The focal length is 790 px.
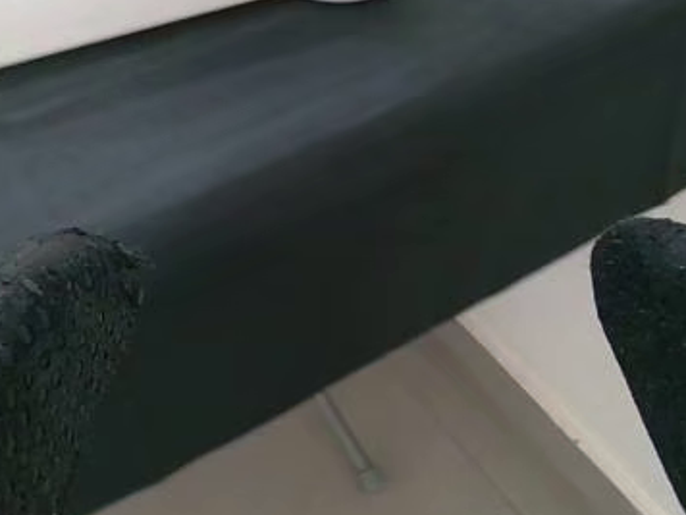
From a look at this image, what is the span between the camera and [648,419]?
0.301 ft

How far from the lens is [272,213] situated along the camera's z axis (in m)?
0.218

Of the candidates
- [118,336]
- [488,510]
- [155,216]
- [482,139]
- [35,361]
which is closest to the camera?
[35,361]

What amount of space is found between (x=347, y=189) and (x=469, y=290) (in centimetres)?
7.9

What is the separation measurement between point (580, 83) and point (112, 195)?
164 mm

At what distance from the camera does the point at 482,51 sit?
0.254m

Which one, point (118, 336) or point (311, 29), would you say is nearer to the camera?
point (118, 336)

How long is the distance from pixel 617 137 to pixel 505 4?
67 millimetres

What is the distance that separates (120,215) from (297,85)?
71mm

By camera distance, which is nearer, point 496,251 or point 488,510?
point 496,251

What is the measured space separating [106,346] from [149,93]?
0.153 m

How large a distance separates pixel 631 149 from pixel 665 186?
3.8cm

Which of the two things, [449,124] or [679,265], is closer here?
[679,265]

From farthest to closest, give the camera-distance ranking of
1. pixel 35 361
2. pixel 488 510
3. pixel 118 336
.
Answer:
pixel 488 510, pixel 118 336, pixel 35 361

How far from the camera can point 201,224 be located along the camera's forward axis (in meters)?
0.207

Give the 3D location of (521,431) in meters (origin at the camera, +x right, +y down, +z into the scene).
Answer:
(0.195, 0.189, 0.890)

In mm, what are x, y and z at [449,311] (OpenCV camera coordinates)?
(38, 19, 286)

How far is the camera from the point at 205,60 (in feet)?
0.794

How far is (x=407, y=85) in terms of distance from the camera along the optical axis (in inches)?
9.46

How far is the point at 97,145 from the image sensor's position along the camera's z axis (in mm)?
215

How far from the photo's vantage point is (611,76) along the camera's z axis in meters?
0.277

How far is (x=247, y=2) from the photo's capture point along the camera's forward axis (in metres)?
0.265

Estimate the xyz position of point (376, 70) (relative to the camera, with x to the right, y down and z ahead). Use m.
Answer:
(0.011, -0.059, 0.244)
